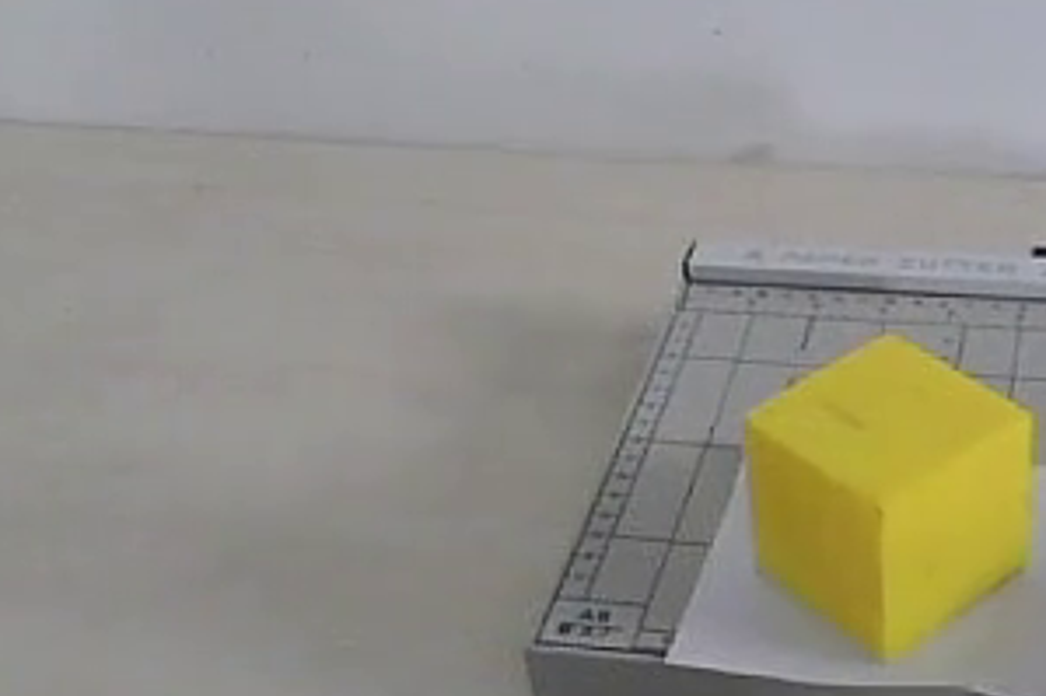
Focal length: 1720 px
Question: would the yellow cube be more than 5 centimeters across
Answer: Yes

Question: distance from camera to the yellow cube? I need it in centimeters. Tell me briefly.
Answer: The depth at the yellow cube is 48.3 centimeters.

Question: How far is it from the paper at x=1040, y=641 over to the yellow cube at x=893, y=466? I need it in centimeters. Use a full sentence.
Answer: The distance from the paper at x=1040, y=641 to the yellow cube at x=893, y=466 is 7.4 centimeters.

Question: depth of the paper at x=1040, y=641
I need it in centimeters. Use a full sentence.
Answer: The paper at x=1040, y=641 lies at roughly 51.0 centimeters from the camera.

